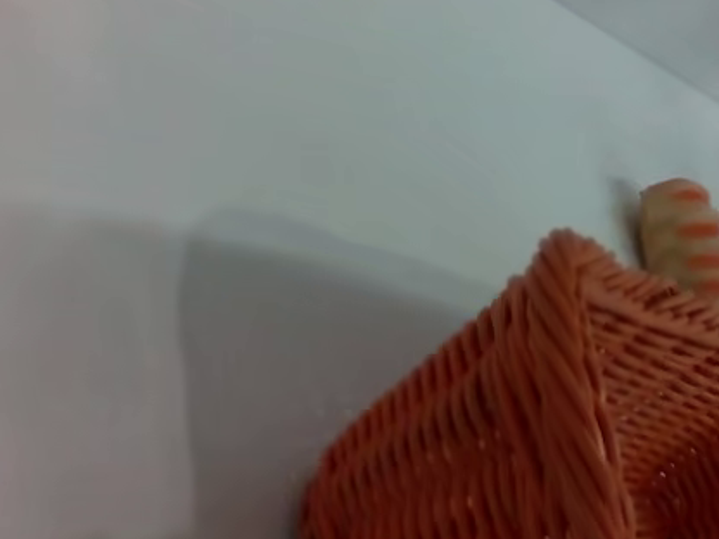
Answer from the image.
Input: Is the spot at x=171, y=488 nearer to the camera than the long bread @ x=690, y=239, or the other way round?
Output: spot at x=171, y=488
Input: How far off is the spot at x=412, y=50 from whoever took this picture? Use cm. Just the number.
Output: 42.0
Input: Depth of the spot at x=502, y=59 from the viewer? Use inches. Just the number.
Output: 19.5
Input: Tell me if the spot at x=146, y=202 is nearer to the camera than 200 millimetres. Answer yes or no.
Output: No.
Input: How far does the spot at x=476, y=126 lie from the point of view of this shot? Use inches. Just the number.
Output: 17.6
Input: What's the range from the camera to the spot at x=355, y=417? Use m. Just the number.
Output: 0.313
